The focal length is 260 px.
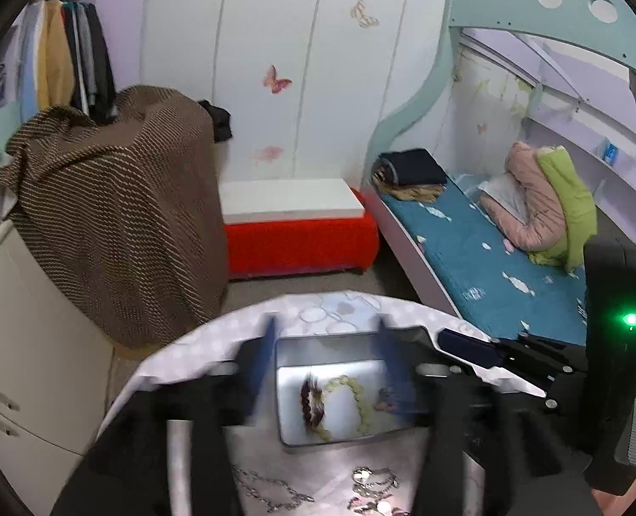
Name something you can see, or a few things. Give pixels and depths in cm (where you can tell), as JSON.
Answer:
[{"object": "yellow-green bracelet", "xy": [360, 395]}, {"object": "metal tin", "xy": [284, 435], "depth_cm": 19.8}, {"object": "dark red bead bracelet", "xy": [310, 399]}]

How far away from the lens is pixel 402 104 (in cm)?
108.6

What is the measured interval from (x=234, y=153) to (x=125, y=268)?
2.667ft

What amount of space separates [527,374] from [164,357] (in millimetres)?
330

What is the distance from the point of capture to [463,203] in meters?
1.207

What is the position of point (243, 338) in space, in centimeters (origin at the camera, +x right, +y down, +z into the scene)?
(-8.3, 9.0, 27.4)

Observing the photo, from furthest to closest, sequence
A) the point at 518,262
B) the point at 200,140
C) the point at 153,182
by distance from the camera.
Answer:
the point at 518,262 > the point at 200,140 > the point at 153,182

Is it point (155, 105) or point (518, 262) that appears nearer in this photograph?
point (155, 105)

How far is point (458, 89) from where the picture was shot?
1.042 metres

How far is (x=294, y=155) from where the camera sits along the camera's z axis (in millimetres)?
1186

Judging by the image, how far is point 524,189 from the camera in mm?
956

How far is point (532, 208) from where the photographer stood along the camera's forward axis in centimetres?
88.7

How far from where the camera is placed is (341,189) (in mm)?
1219

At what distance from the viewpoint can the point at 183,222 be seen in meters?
0.559

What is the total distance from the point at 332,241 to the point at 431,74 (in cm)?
98.8

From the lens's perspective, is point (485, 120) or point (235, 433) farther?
point (485, 120)

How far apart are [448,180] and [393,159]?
520 mm

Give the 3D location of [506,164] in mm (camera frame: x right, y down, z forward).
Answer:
(1031, -516, 1093)
